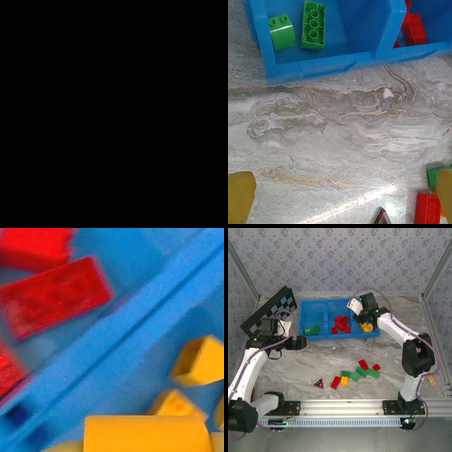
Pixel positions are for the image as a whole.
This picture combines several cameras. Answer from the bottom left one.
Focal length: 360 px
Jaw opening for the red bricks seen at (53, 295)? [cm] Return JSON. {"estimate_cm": 3.3}
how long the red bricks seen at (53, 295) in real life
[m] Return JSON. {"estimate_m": 0.065}
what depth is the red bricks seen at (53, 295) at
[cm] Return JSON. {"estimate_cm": 21.9}
